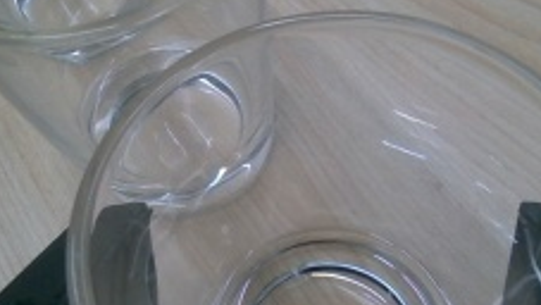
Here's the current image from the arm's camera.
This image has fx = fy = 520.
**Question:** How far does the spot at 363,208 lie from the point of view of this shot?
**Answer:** 16.0cm.

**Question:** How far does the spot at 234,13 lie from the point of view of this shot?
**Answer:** 21.1cm.

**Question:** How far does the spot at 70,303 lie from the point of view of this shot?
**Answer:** 7.1cm.

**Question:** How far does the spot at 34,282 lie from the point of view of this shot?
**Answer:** 7.2cm.

